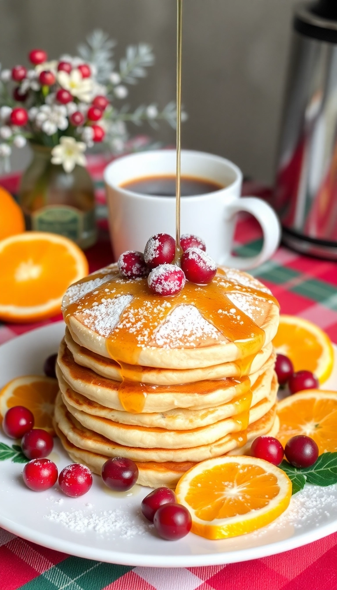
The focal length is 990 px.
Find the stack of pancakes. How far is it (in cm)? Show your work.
Position in the image: (166, 372)
Endpoints: (56, 401), (272, 346)
Apparent size = sqrt((272 - 56)^2 + (401 - 346)^2) = 223 px
Physical size: about 11.7 cm
Depth = focal length * physical size / apparent size = 990 * 11.7 / 223 = 51.9 cm
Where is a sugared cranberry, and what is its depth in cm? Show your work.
Position in the image: (172, 521)
Endpoints: (155, 514), (190, 528)
Apparent size = sqrt((190 - 155)^2 + (528 - 514)^2) = 38 px
Physical size: about 1.8 cm
Depth = focal length * physical size / apparent size = 990 * 1.8 / 38 = 46.9 cm
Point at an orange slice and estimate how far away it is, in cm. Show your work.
Position in the image: (234, 495)
Endpoints: (178, 501), (290, 489)
Apparent size = sqrt((290 - 178)^2 + (501 - 489)^2) = 113 px
Physical size: about 5.6 cm
Depth = focal length * physical size / apparent size = 990 * 5.6 / 113 = 49.1 cm
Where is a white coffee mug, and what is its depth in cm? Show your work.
Position in the image: (193, 209)
Endpoints: (106, 188), (280, 229)
Apparent size = sqrt((280 - 106)^2 + (229 - 188)^2) = 179 px
Physical size: about 13.2 cm
Depth = focal length * physical size / apparent size = 990 * 13.2 / 179 = 73.0 cm
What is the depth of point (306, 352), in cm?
63.9
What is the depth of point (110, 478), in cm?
50.1
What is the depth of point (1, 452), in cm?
53.7
